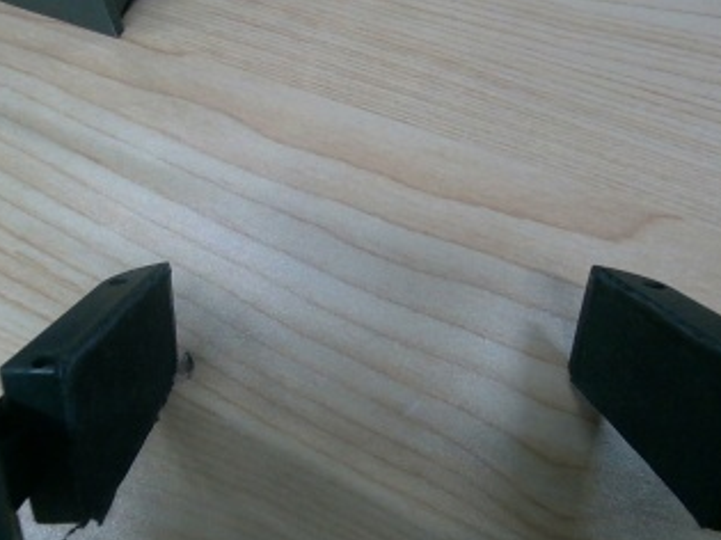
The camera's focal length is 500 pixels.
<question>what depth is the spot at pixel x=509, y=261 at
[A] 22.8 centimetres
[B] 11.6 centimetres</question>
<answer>[B] 11.6 centimetres</answer>
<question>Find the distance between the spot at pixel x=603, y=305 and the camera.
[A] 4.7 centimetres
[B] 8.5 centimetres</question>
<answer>[B] 8.5 centimetres</answer>
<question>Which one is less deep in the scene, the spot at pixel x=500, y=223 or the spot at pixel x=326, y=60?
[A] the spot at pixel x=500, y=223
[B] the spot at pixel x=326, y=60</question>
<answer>[A] the spot at pixel x=500, y=223</answer>
